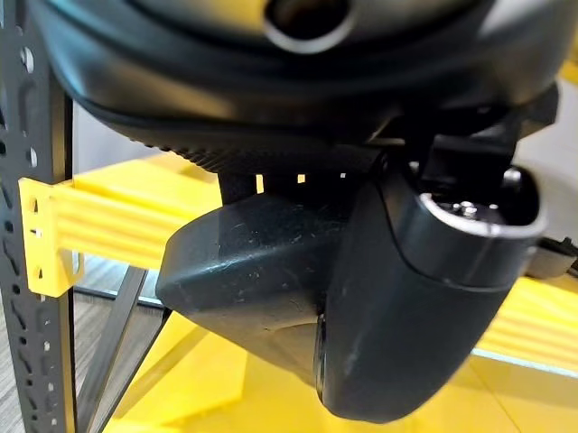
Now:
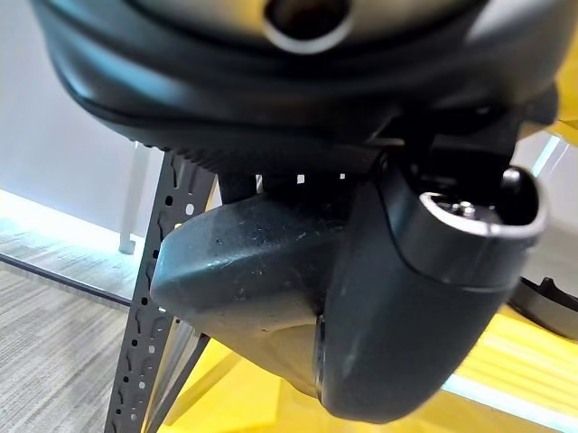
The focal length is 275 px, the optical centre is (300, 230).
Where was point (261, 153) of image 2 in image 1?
on the gripper
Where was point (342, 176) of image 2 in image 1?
moved
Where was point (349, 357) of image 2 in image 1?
on the gripper
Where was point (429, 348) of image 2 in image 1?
on the gripper
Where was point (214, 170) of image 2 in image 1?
on the gripper
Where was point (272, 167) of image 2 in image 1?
on the gripper
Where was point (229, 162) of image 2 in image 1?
on the gripper
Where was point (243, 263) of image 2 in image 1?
moved
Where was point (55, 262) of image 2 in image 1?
out of view
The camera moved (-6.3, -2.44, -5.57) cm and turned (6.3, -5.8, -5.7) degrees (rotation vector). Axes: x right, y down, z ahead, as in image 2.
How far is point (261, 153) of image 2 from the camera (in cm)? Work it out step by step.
In image 1: it moves with the camera, so can't triangulate
Depth by eye ≈ 6.7 cm
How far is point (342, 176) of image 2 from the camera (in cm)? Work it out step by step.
In image 1: it moved, so can't triangulate
Depth by eye ≈ 8.2 cm
